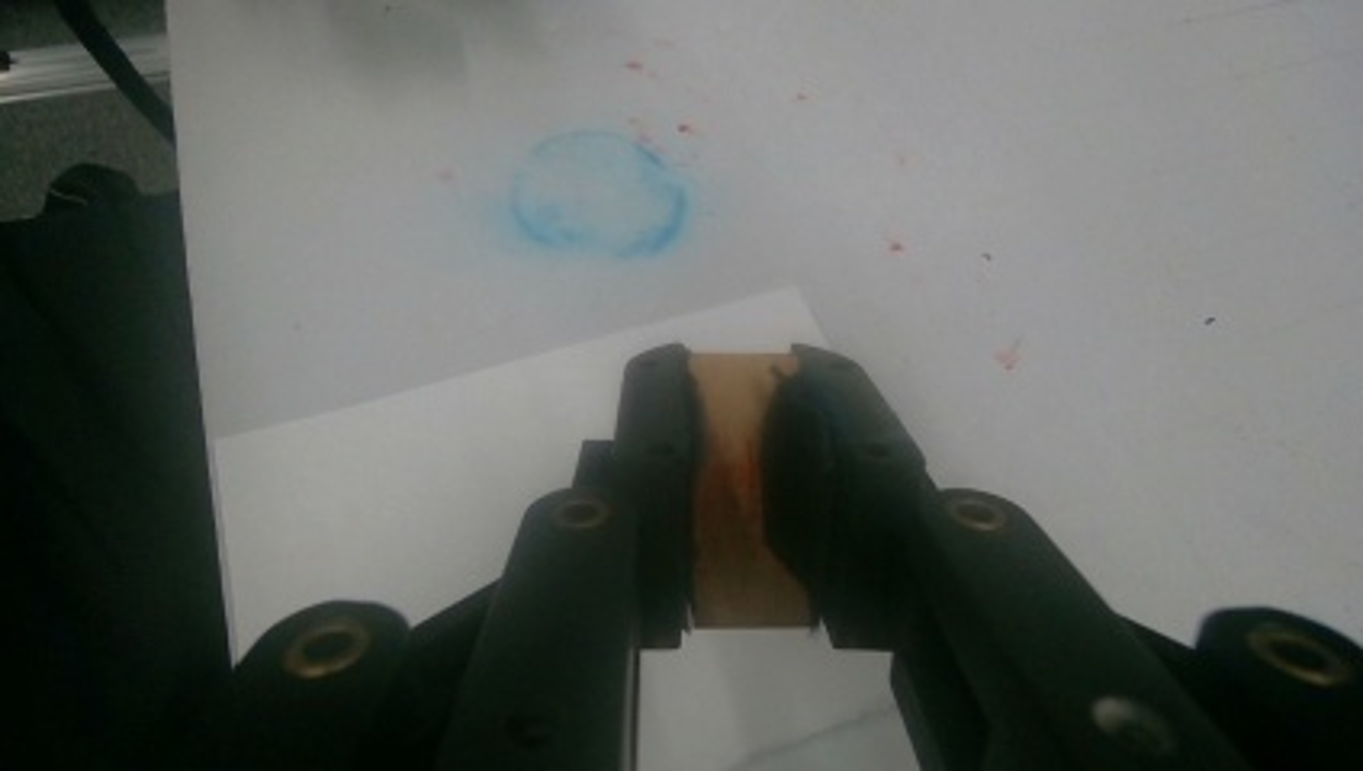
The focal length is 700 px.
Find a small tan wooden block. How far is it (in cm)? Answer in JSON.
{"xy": [737, 483], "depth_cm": 9.6}
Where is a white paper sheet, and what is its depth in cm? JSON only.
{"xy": [419, 467], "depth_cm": 15.8}
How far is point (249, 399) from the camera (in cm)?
16.1
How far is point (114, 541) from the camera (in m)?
0.147
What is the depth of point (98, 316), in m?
0.171
